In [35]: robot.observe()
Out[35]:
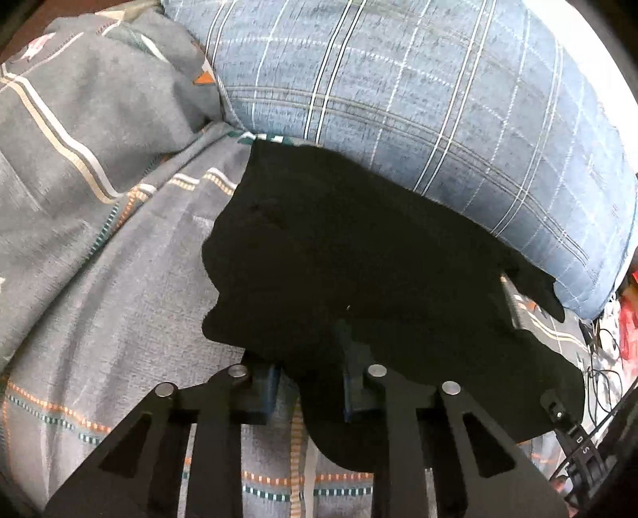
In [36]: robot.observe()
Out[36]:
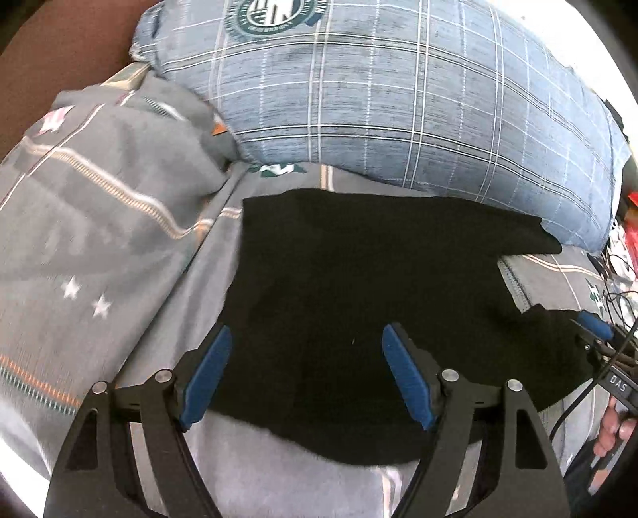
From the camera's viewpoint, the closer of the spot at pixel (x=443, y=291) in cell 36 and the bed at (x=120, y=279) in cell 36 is the bed at (x=120, y=279) in cell 36.
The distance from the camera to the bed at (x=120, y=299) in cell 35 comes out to 4.4 inches.
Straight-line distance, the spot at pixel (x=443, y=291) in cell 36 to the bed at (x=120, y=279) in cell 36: 11.1 inches.
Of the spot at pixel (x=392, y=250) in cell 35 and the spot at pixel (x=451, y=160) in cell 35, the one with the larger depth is the spot at pixel (x=451, y=160) in cell 35.
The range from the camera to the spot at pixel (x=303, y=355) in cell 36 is 6.4 inches.
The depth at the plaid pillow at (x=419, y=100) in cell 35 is 8.7 inches.
